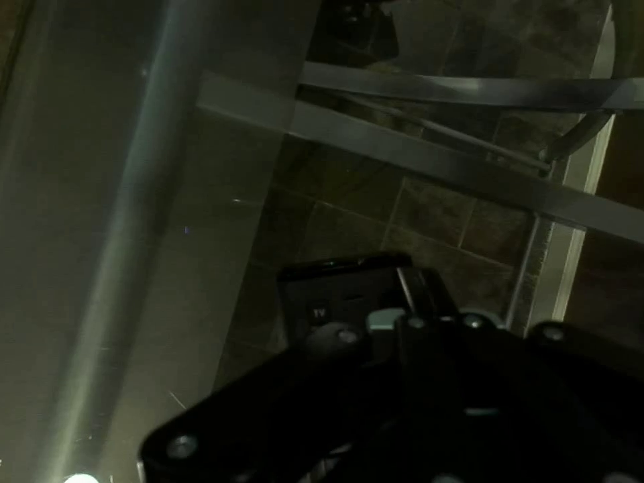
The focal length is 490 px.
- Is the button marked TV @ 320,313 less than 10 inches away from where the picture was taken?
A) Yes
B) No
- A)
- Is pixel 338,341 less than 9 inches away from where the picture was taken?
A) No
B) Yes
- B)
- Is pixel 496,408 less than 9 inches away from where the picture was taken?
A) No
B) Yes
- B)
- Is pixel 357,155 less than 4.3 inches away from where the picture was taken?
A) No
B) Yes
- A)
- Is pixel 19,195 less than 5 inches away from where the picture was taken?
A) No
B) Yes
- A)
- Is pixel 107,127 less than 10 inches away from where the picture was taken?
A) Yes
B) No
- A)
